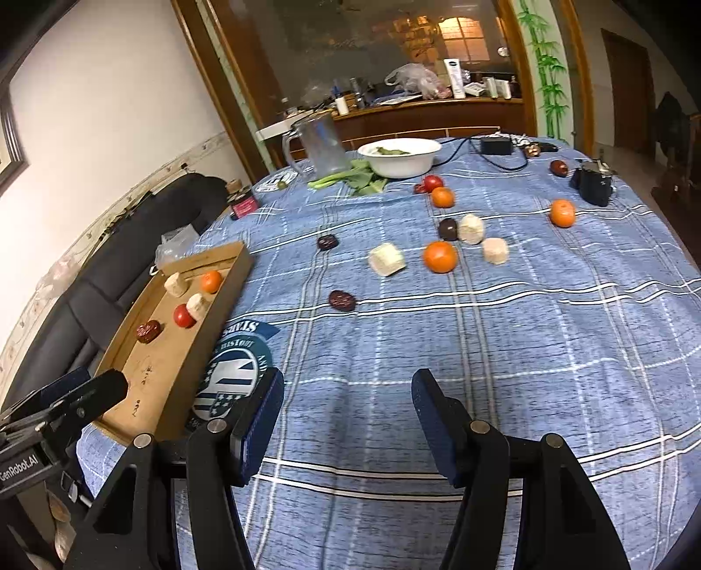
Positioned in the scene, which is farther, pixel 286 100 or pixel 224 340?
pixel 286 100

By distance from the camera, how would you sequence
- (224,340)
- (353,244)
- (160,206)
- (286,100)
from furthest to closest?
(286,100)
(160,206)
(353,244)
(224,340)

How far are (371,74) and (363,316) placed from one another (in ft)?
3.950

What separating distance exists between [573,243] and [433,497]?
295 millimetres

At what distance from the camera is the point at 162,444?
64 millimetres

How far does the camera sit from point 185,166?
3.637 ft

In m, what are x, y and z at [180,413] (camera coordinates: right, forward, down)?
(-0.159, 0.207, 0.106)

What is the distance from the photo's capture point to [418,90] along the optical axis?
0.770 meters

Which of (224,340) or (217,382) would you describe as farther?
(224,340)

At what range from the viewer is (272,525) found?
0.131 m

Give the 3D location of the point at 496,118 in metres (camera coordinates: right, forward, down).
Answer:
(0.532, 0.677, -0.651)

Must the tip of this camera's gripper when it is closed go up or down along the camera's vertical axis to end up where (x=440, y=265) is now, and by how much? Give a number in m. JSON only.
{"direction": "up", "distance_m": 0.072}

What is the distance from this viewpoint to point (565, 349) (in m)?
0.154

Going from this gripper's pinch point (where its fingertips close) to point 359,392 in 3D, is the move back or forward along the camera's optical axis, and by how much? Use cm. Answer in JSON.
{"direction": "forward", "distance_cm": 6.5}

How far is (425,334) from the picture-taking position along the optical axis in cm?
21.2

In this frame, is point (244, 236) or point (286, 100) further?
point (286, 100)

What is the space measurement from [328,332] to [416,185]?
27.8cm

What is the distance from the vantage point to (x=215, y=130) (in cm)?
134.7

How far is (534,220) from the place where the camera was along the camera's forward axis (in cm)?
26.6

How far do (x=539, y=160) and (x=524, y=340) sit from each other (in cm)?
45.7

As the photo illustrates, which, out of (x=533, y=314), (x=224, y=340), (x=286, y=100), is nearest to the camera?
(x=533, y=314)

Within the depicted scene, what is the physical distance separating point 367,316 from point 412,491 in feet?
0.507

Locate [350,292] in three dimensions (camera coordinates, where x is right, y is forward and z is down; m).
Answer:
(0.004, 0.274, -0.010)

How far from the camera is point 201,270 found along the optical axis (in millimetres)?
397

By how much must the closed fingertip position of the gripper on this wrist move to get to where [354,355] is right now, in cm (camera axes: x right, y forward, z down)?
(0.6, 9.0, 0.7)

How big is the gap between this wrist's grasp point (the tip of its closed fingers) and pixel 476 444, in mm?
74

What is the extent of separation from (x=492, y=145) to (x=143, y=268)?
4.345 feet
